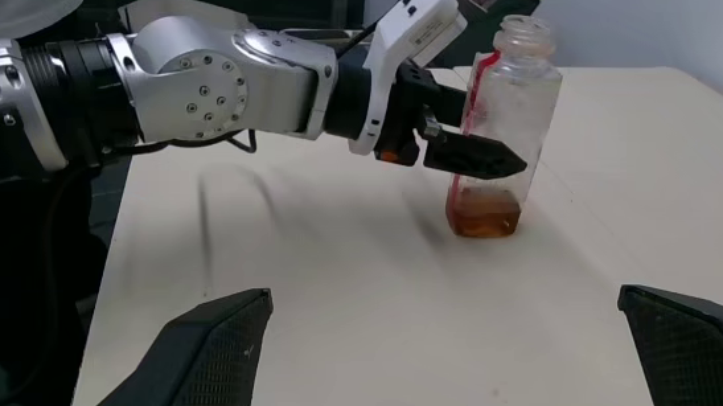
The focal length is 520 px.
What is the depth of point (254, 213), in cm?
41.8
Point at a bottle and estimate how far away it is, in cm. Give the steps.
Pixel: (514, 83)
Edges: (476, 237), (531, 18)
Size in the image = sqrt((531 - 476)**2 + (237 - 18)**2) = 226 px
True size ~ 16.4 cm
Depth = focal length * true size / size in the image = 520 * 16.4 / 226 = 37.7 cm
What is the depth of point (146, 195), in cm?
42.6
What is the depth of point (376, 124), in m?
0.36
